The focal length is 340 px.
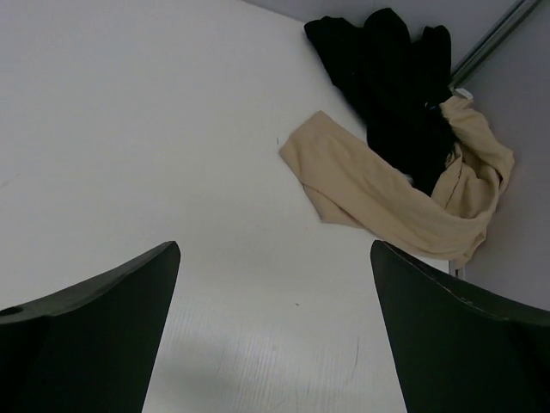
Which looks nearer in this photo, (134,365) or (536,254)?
(134,365)

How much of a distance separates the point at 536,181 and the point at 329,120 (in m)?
0.304

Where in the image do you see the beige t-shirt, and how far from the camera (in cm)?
(387, 202), 48.8 cm

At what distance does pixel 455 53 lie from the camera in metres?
0.665

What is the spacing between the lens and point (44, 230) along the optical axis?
38.2cm

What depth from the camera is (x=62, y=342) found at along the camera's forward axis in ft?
0.233

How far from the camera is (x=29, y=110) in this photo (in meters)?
0.436

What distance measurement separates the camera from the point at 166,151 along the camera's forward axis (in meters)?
0.460

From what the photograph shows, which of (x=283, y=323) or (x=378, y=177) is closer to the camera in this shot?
(x=283, y=323)

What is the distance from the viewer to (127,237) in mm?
401

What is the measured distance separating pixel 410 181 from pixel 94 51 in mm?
525

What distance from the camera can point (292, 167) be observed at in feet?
1.629

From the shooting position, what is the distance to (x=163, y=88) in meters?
0.503

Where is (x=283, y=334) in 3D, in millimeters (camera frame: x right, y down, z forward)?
(9, 148, 403)

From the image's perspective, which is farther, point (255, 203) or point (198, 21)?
point (198, 21)

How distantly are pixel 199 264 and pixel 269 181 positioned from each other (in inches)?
6.10

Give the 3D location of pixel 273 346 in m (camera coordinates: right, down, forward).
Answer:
(-0.003, 0.159, 0.394)

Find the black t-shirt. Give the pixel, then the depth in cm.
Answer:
(387, 77), 55.5 cm
